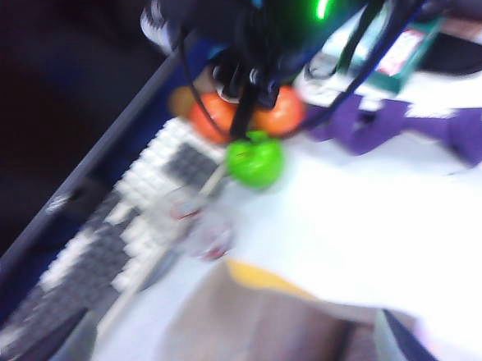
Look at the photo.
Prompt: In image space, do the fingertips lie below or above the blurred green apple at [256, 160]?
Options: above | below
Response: below

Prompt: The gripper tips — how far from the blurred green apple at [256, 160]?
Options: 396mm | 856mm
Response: 396mm

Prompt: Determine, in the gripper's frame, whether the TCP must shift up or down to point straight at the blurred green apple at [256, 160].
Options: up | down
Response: down

